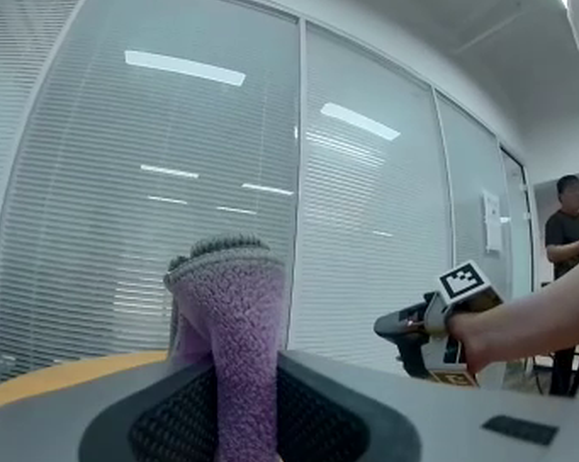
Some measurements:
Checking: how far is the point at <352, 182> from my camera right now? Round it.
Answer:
46 inches
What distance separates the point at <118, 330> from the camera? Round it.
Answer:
27 inches
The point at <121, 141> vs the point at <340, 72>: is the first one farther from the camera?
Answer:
nope
